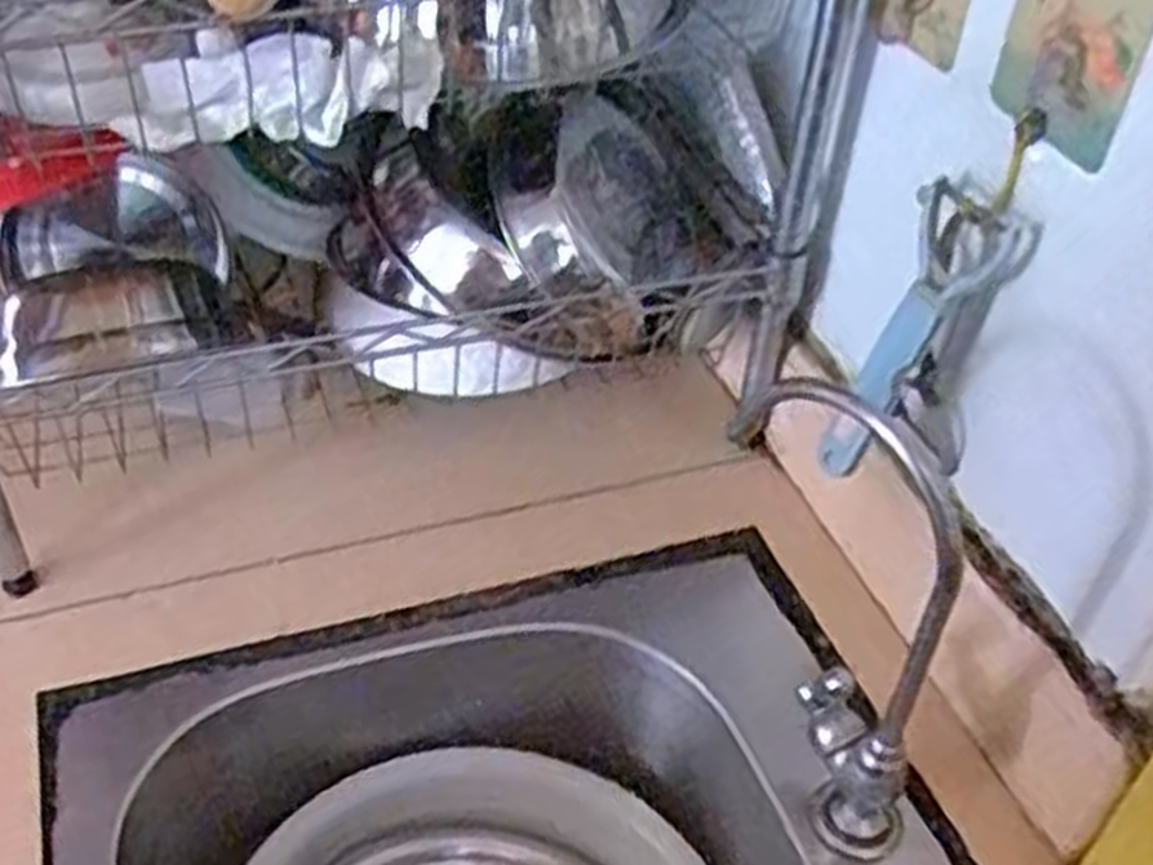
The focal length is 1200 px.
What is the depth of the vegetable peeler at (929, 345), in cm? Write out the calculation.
Opposite edges: (956, 182), (838, 476)
Physical size ≈ 15.3 cm
Size in the image = √((956 - 838)² + (476 - 182)²) = 317 px
Distance from the camera = focal length · physical size / size in the image = 1200 · 15.3 / 317 = 57.9 cm
